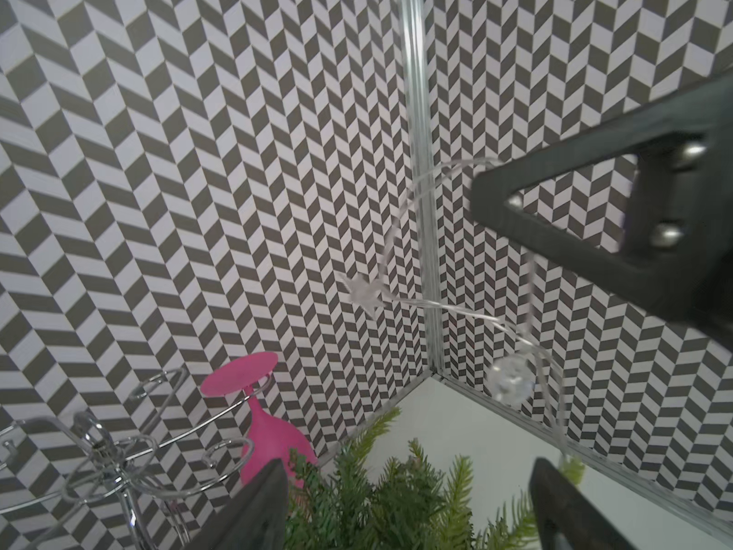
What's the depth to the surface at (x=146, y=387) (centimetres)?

41.1 centimetres from the camera.

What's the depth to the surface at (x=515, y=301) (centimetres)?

57.5 centimetres from the camera.

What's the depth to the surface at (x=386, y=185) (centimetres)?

58.1 centimetres from the camera.

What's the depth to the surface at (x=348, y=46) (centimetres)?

47.2 centimetres from the camera.

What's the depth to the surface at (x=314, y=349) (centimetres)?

56.6 centimetres from the camera.

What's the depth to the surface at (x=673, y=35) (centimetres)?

32.0 centimetres from the camera.

